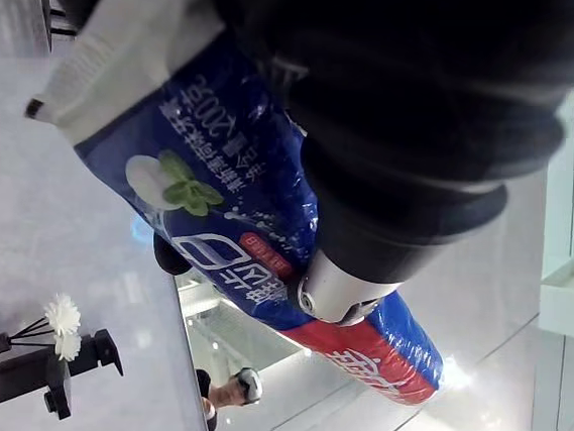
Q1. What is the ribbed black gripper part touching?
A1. It is pressed against a shiny blue, white and red package.

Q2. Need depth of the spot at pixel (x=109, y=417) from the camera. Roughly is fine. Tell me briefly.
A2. Somewhere near 473 mm.

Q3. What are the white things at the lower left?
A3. They look like white flowers with dark stems.

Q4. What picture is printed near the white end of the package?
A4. Green leaves and a white oval shape

